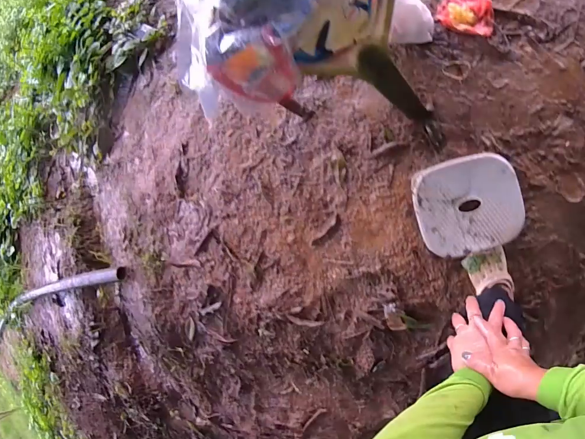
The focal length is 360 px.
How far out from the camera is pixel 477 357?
0.449 m

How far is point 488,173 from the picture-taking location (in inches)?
29.67

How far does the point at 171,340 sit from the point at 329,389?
2.466ft

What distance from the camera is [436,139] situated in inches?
37.36

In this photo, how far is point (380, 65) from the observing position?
0.664 meters

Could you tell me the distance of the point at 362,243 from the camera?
3.539ft

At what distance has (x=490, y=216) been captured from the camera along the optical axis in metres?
0.767

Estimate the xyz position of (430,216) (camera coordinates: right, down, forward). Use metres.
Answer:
(0.321, -0.007, 0.806)

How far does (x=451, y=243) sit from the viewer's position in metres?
0.799

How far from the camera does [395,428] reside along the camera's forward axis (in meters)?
0.366

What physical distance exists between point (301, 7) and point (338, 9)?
0.084 metres

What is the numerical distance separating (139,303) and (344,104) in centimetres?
126.1

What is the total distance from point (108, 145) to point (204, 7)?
1501mm

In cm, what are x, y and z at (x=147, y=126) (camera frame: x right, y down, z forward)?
(-67.9, -38.9, 151.4)

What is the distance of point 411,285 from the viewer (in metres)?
1.038

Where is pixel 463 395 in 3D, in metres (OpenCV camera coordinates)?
(0.205, 0.236, 0.397)
